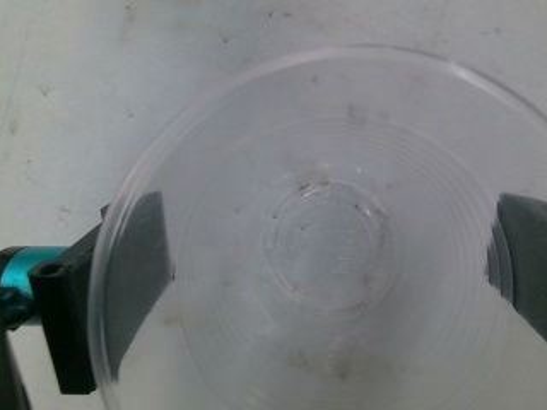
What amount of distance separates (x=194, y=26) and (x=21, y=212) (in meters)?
0.10

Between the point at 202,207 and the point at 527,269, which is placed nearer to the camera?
the point at 527,269

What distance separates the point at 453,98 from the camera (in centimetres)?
13.1

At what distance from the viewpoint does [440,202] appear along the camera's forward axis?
0.13m

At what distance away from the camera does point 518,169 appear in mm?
116

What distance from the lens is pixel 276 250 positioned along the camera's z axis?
0.14m

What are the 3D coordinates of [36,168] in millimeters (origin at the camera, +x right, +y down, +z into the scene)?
(-94, -15, 150)

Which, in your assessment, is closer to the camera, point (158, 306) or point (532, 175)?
point (532, 175)

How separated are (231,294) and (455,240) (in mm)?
85

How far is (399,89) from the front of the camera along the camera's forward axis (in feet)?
0.45

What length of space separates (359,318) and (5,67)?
171 millimetres

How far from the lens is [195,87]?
5.70 inches

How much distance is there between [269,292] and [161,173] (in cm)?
6.2

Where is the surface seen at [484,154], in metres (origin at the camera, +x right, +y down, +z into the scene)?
(0.072, -0.017, 0.122)

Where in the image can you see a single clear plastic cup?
(334,248)

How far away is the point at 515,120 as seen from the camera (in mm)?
121

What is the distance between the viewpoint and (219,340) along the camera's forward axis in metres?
0.14
